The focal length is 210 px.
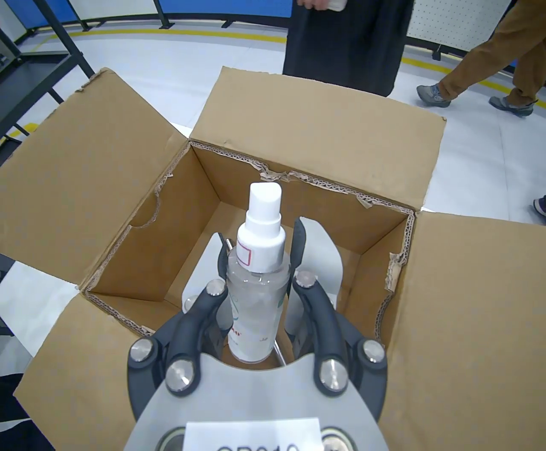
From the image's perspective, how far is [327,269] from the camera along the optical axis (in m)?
0.09

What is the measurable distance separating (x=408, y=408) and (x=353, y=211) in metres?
0.19

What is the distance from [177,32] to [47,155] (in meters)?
2.79

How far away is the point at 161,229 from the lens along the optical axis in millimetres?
293

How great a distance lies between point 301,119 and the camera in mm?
265

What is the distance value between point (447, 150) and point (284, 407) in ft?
5.70

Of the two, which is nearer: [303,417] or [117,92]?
[303,417]

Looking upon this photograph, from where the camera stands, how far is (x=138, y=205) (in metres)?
0.25

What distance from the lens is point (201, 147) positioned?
28.8 cm

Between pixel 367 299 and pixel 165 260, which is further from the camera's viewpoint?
pixel 165 260

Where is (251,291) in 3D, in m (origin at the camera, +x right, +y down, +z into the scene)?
(-0.009, 0.033, 0.102)

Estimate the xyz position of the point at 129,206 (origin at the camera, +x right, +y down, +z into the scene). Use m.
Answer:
(-0.169, -0.022, 0.245)

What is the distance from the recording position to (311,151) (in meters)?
0.25

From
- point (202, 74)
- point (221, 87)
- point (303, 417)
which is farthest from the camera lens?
point (202, 74)

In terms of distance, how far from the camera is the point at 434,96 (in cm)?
135.1

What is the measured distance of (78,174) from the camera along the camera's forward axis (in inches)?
8.41

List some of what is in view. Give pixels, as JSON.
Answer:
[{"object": "clear spray bottle", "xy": [255, 295]}]

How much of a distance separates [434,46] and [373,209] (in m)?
2.31
